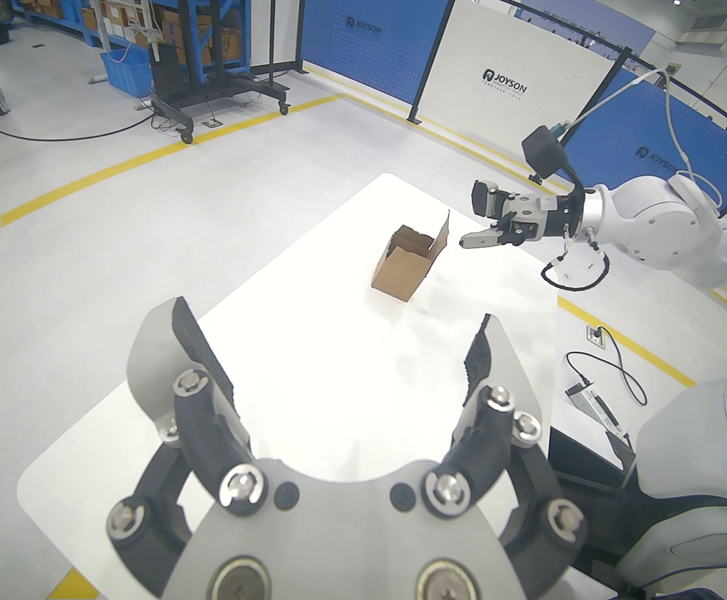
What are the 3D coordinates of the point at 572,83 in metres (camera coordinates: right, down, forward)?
(1.860, -1.827, 2.032)

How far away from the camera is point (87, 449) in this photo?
0.293 meters

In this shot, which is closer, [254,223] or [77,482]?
[77,482]

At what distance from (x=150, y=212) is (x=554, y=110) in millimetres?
3213

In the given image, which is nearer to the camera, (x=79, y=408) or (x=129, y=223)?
(x=79, y=408)

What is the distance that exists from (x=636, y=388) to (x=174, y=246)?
8.202ft

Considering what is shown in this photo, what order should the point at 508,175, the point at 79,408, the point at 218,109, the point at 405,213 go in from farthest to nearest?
the point at 508,175
the point at 218,109
the point at 79,408
the point at 405,213

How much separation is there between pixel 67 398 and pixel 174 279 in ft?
1.836

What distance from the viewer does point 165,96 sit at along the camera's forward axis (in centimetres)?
171.2

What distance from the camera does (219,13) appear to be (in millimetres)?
1744

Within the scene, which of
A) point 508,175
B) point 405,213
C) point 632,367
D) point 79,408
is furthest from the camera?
point 508,175

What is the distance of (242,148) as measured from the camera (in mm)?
1863

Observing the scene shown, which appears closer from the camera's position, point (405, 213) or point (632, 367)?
point (405, 213)

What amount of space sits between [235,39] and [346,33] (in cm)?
114.8

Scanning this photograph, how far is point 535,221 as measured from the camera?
1.174 ft

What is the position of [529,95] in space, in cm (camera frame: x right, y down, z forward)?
(161.2, -186.3, 225.5)

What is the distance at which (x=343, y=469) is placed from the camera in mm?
354

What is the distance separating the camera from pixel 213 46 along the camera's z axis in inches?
75.28

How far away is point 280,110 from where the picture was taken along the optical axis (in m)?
2.303

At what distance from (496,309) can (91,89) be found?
3.248 meters

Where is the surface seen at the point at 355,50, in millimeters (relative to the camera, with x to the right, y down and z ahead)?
(90, -2695, 2727)

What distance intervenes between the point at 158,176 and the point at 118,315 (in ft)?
3.111

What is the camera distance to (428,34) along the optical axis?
233.3 cm
